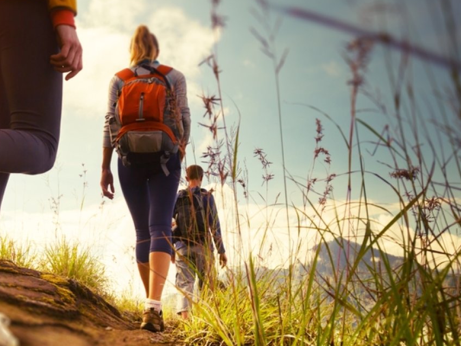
[request] What's the z-distance of the dark leggings at 2,111 from the camera in m? Just the number.
[reply] 1.60
[request] What's the z-distance of the blue cropped leggings at 151,204 from the camera in m? Just the number.
[reply] 2.72
[request] What's the z-distance of the point at 64,46 from the camera in m? Just the number.
[reply] 1.53
[request] What's the z-distance of the woman with blonde hair from the camera in m? Just the number.
[reply] 2.75
